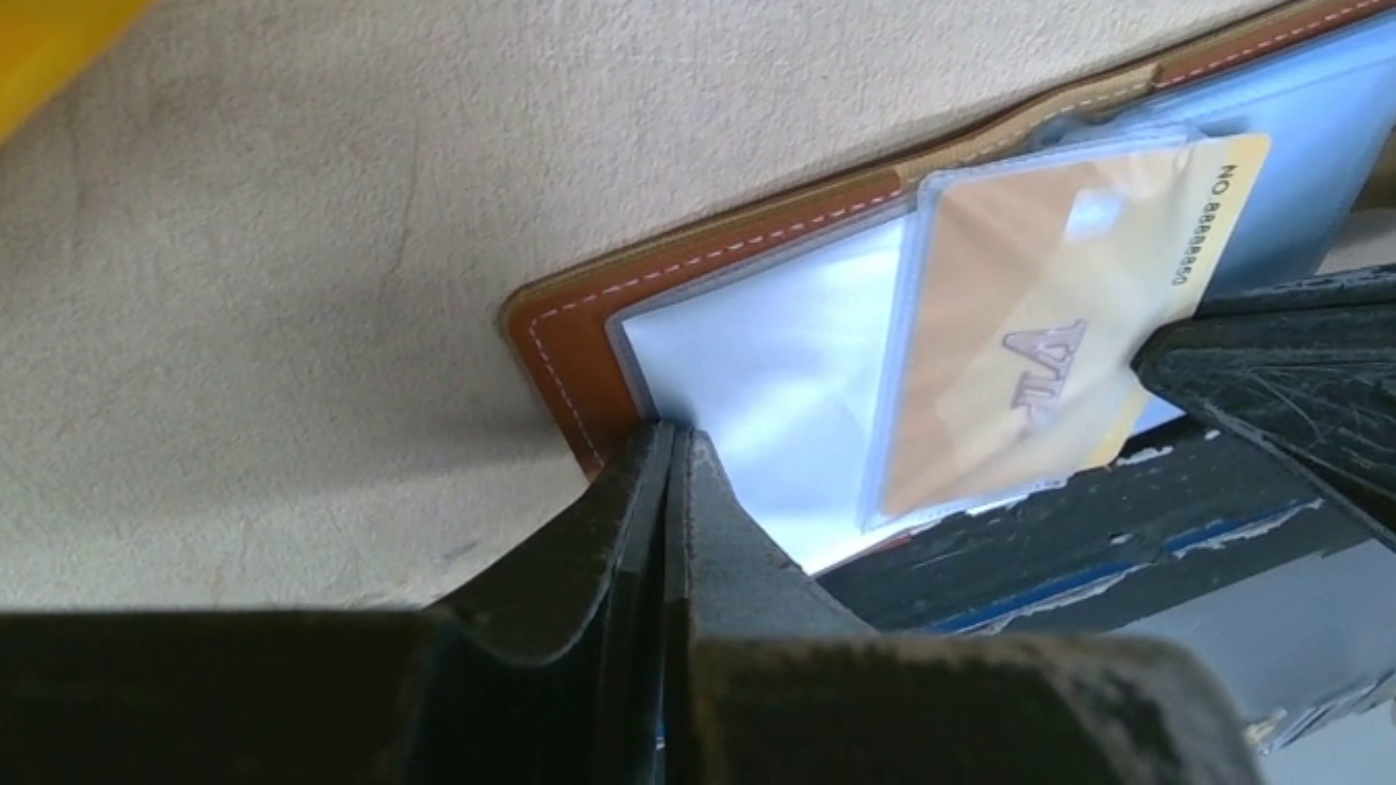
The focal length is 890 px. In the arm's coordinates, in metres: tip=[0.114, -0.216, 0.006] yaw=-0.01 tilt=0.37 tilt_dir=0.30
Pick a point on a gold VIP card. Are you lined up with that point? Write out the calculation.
Gold VIP card: pixel (1067, 245)
Spot straight below the gripper: (665, 429)
Offset right in the image ≈ 0.065 m
Offset up in the image ≈ 0.030 m
Image right, in the arm's axes = (cos(yaw), sin(yaw)) = (cos(-0.01), sin(-0.01)) = (1.000, -0.010)
Image up, in the arm's axes = (-sin(yaw), cos(yaw)) = (0.010, 1.000)
Move = offset right × image right + offset up × image up = 0.065 × (1.000, -0.010) + 0.030 × (0.010, 1.000) = (0.065, 0.029) m
Goal = tip + move = (0.114, -0.216) + (0.065, 0.029) = (0.179, -0.187) m
Distance to move = √(0.065² + 0.029²) = 0.071 m
Lined up (within 0.02 m)? 0.071 ≥ 0.02, so no
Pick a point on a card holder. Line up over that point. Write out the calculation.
Card holder: pixel (560, 309)
Spot straight below the gripper: (665, 429)
Offset right in the image ≈ -0.014 m
Offset up in the image ≈ 0.035 m
Image right, in the arm's axes = (cos(yaw), sin(yaw)) = (cos(-0.01), sin(-0.01)) = (1.000, -0.010)
Image up, in the arm's axes = (-sin(yaw), cos(yaw)) = (0.010, 1.000)
Move = offset right × image right + offset up × image up = -0.014 × (1.000, -0.010) + 0.035 × (0.010, 1.000) = (-0.014, 0.035) m
Goal = tip + move = (0.114, -0.216) + (-0.014, 0.035) = (0.100, -0.181) m
Distance to move = √((-0.014)² + 0.035²) = 0.038 m
Already lined up (within 0.02 m)? 0.038 ≥ 0.02, so no
